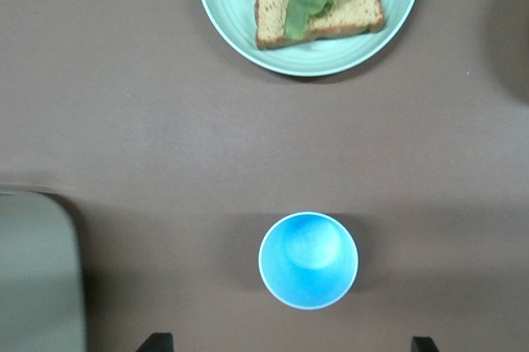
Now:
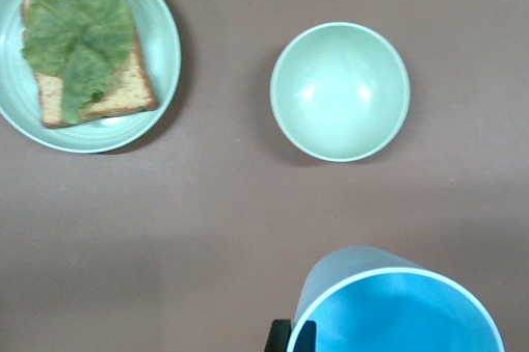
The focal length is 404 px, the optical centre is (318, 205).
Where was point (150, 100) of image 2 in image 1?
[381, 17]
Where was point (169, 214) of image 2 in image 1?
[381, 157]
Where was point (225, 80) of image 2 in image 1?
[458, 1]
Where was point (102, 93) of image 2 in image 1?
[330, 6]
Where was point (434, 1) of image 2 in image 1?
out of view
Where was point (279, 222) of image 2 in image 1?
[507, 173]
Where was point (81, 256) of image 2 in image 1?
[276, 201]
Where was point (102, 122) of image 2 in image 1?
[314, 45]
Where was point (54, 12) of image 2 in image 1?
out of view
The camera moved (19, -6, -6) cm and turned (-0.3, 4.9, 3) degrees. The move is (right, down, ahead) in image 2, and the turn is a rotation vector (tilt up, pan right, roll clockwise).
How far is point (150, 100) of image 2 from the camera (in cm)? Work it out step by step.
Match in image 1: (381, 17)
Lens distortion: small
With the camera's turn undone = (381, 17) rotated by (0.3, -4.9, -3) degrees = (336, 14)
Parallax in x = 336 - 150 = 186 px
Pixels from centre = 336 - 318 = 18 px
Depth = (focal length * move right - pixels from centre * move ahead) / parallax = (404 * 19 - 18 * (-6)) / 186 = (7676 - (-108)) / 186 = 7784 / 186 = 41.8 cm
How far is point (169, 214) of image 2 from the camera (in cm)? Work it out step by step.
Match in image 1: (381, 157)
Lens distortion: small
With the camera's turn undone = (381, 157) rotated by (0.3, -4.9, -3) degrees = (343, 153)
Parallax in x = 343 - 169 = 174 px
Pixels from centre = 343 - 318 = 25 px
Depth = (focal length * move right - pixels from centre * move ahead) / parallax = (404 * 19 - 25 * (-6)) / 174 = (7676 - (-150)) / 174 = 7826 / 174 = 45.0 cm
